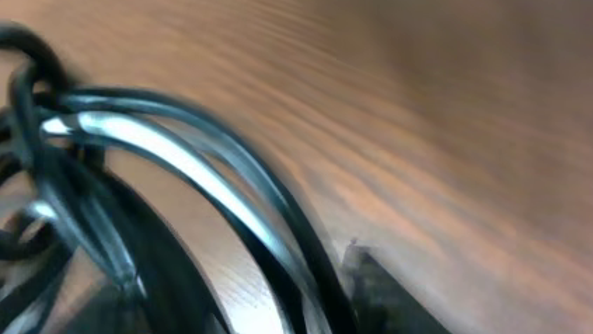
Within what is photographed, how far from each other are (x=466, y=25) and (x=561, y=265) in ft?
0.476

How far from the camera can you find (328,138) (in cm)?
31.2

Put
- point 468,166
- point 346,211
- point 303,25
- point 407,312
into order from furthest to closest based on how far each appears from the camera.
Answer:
point 303,25 → point 346,211 → point 468,166 → point 407,312

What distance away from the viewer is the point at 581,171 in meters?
0.257

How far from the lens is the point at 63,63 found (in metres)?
0.425

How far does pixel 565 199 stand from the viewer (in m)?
0.258

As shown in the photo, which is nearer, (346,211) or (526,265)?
(526,265)

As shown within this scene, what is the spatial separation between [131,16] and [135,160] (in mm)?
139

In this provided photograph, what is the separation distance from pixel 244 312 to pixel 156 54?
8.83 inches

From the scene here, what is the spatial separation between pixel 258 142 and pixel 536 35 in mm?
185

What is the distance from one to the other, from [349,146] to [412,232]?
0.215ft

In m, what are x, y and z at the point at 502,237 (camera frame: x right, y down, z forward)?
(0.111, 0.038, 0.267)

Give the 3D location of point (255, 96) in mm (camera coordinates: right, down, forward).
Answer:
(-31, -53, 337)

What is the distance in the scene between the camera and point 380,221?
0.957 feet

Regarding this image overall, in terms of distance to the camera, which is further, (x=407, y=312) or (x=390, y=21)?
(x=390, y=21)

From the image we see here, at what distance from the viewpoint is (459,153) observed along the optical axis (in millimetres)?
280

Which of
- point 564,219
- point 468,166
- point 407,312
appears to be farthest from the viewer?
point 468,166

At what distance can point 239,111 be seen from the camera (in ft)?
1.119

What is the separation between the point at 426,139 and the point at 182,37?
0.707ft

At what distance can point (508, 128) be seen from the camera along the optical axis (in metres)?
0.273

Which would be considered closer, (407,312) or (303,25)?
(407,312)

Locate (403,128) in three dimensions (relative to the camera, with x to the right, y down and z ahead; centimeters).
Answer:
(6.6, -2.5, 29.4)

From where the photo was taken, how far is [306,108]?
0.320 meters
